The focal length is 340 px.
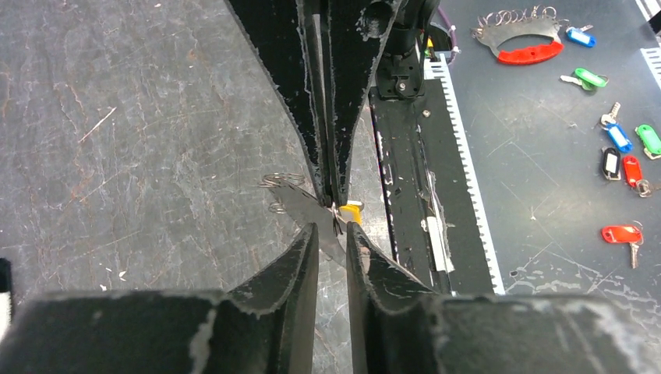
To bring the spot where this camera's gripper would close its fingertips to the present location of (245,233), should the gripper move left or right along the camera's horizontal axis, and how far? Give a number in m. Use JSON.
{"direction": "left", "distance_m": 0.111}

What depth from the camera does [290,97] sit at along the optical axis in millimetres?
99

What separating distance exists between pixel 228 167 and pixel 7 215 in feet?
0.91

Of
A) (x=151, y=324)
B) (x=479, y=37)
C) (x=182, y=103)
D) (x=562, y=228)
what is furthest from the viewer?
(x=479, y=37)

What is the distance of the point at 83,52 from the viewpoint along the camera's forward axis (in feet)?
1.68

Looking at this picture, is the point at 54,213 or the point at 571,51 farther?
the point at 571,51

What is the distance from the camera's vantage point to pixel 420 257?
0.42m

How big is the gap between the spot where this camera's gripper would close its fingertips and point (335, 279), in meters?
0.28

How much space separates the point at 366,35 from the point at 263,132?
0.41m

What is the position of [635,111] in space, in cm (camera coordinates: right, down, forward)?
(46.1, -11.9, 51.3)

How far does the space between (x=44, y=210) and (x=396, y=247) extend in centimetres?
45.0

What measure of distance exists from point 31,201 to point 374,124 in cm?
46.4

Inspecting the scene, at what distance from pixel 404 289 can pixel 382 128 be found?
42.5cm

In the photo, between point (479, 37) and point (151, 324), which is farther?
point (479, 37)

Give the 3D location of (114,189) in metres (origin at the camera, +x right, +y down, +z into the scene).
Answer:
(-0.289, 0.002, 0.438)

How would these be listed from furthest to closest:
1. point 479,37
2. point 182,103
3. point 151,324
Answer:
point 479,37 → point 182,103 → point 151,324

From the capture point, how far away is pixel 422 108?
498 millimetres

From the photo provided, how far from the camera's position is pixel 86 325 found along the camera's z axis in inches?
1.24

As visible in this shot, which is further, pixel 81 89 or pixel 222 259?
pixel 81 89

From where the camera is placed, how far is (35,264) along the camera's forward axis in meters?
0.40

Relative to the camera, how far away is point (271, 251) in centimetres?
41.9

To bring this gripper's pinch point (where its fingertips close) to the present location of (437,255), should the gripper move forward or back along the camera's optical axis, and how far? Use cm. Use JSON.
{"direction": "forward", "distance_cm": 27.4}

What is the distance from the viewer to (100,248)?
1.347 ft

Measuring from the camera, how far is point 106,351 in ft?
0.10

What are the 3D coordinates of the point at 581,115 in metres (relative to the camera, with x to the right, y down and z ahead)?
(0.373, -0.110, 0.506)

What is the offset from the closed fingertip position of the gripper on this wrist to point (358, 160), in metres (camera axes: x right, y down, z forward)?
(0.034, -0.056, 0.318)

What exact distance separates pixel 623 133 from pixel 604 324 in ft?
2.01
